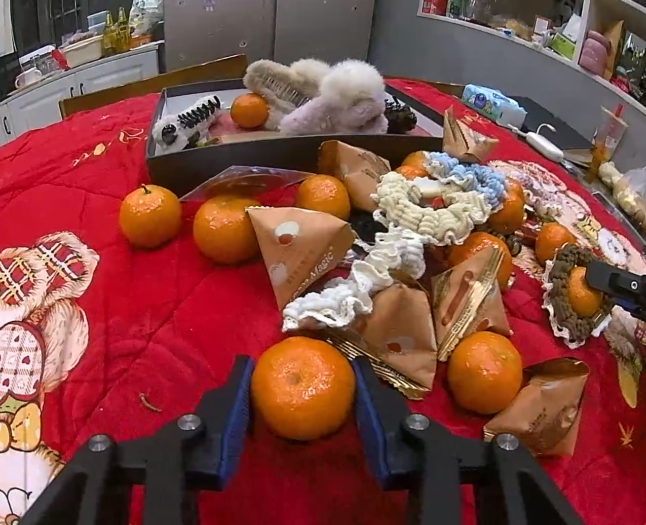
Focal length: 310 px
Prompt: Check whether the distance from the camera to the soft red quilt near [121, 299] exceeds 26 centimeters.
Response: no

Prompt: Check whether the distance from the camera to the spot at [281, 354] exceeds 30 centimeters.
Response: no

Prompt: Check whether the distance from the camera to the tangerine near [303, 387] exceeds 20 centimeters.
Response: no

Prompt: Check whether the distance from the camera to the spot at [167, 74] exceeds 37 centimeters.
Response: yes

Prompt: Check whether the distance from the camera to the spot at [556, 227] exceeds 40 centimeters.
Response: no

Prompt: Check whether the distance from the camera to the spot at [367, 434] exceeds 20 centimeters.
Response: no

